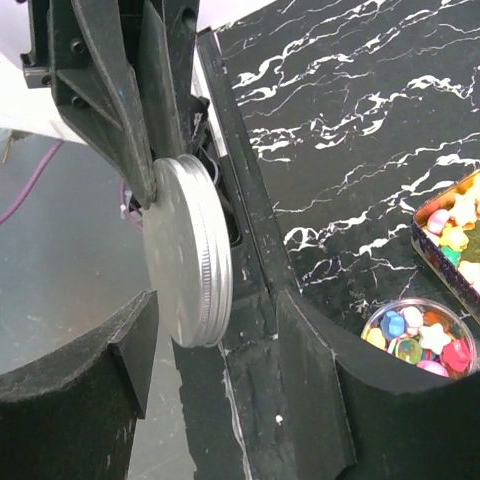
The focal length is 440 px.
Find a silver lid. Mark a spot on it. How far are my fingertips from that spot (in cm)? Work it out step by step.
Where the fingertips would meet: at (217, 300), depth ≈ 14.9 cm
Silver lid: at (185, 230), depth ≈ 16.5 cm
Forward = object depth − fingertip depth = 16.5 − 14.9 = 1.6 cm
Right of the fingertips ≈ -1.2 cm
Down from the fingertips ≈ -2.4 cm
Total distance = √(forward² + right² + down²) = √(1.6² + (-1.2)² + (-2.4)²) = 3.1 cm
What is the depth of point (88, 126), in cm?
21.8
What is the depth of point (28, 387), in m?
0.07
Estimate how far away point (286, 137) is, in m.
0.53
